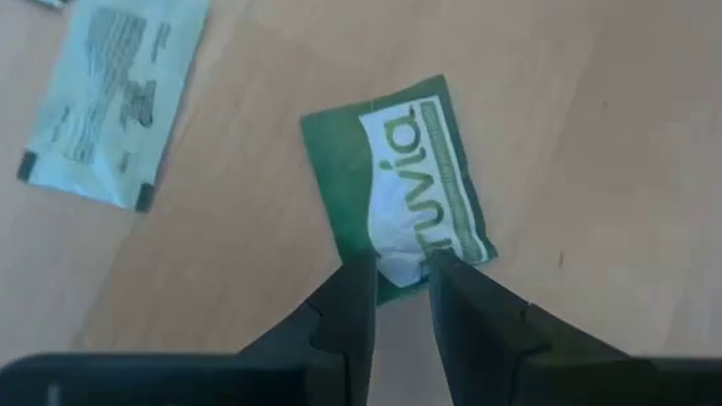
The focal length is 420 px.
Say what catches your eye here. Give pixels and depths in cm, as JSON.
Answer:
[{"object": "paler packet", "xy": [112, 95], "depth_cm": 10.7}]

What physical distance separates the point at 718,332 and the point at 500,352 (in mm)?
89

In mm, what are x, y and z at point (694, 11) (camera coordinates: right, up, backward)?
(98, 57, -125)

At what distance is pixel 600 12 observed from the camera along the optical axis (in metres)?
0.122

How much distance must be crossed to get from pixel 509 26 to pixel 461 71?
0.020 metres

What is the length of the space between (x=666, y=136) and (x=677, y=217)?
2.3cm

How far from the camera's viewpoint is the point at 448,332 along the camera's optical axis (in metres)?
0.090

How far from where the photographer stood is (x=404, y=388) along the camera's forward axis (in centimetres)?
10.5

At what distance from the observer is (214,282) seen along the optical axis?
10.4 centimetres

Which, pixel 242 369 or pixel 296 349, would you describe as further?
pixel 296 349

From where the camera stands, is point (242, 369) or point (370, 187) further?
point (370, 187)

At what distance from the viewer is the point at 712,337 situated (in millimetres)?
113

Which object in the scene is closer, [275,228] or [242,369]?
[242,369]

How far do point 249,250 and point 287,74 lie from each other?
47 mm

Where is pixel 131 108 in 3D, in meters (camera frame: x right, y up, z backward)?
(-0.059, 0.024, -0.107)

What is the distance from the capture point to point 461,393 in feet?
0.272

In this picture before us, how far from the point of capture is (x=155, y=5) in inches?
4.39

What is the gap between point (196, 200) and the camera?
0.106 m
